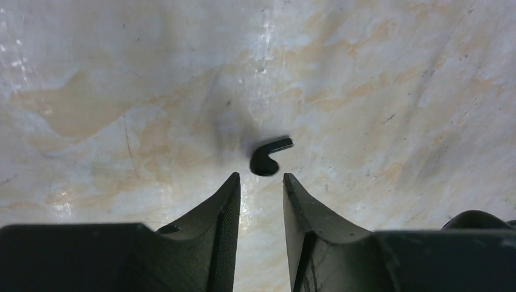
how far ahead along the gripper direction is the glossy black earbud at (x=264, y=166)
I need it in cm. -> 1.7
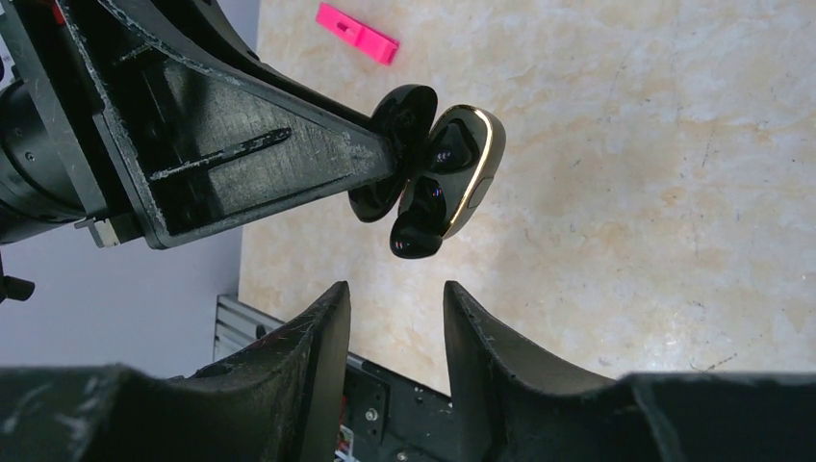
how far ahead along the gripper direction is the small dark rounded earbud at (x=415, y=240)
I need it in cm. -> 1.1
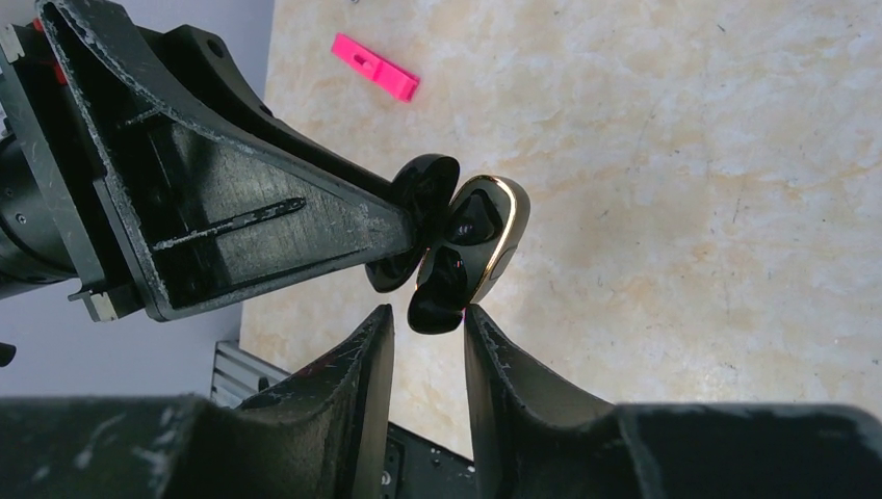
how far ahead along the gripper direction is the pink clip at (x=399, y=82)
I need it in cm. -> 35.7
